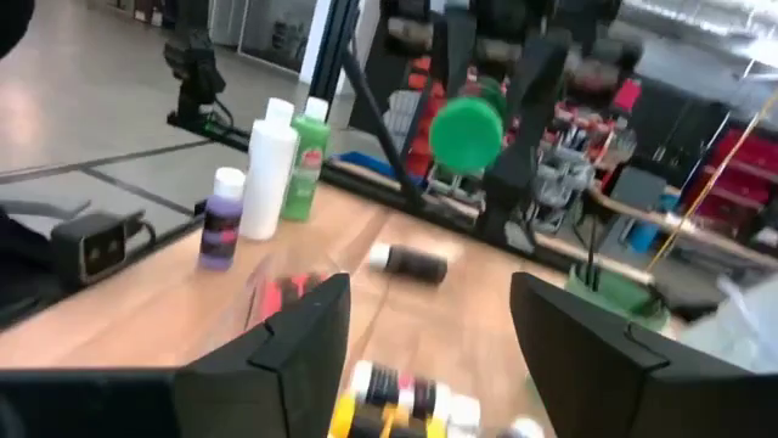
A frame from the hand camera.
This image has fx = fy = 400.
> Under 20 centimeters from my fingertips to the small purple bottle located at x=221, y=219?
No.
